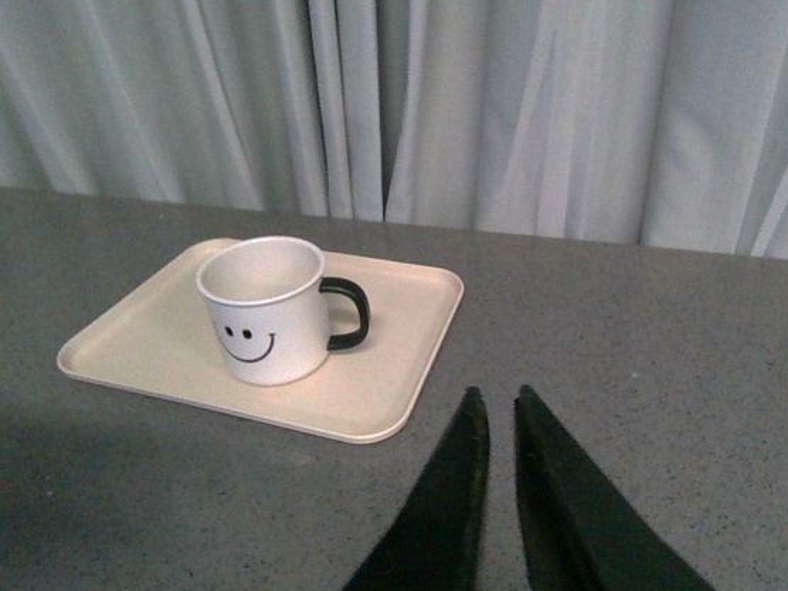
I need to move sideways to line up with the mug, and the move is 167 millimetres left.
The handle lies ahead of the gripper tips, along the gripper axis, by 292 millimetres.
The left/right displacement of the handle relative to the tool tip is 101 millimetres left.
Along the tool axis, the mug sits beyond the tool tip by 322 millimetres.
